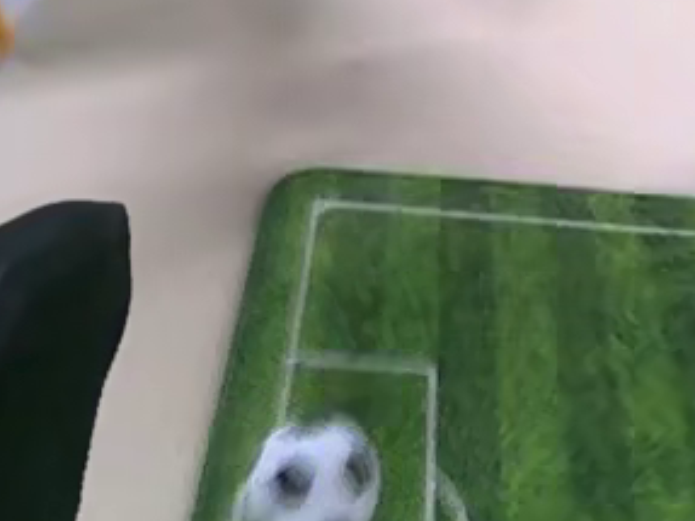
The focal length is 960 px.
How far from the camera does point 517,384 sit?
0.688 feet

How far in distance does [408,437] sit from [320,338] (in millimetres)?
32

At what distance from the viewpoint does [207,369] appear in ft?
0.702

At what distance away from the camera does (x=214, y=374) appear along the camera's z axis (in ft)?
0.698

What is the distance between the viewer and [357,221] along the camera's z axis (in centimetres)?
24.4

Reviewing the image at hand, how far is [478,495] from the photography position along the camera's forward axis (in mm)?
191

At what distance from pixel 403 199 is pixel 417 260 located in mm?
22

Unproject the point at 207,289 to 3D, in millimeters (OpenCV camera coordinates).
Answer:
(-33, 6, 230)

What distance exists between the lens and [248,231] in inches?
9.59

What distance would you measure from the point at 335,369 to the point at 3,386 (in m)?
0.144

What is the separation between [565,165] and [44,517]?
206mm

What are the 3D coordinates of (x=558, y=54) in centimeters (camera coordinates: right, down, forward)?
(6.8, -6.7, 30.2)

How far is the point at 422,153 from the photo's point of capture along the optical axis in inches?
10.45

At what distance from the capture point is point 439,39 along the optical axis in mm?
306

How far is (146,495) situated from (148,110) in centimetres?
12.5

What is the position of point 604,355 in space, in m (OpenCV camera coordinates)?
(0.058, 0.021, 0.215)

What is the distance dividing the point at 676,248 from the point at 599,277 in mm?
24

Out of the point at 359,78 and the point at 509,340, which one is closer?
the point at 509,340

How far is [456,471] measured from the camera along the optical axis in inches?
7.66
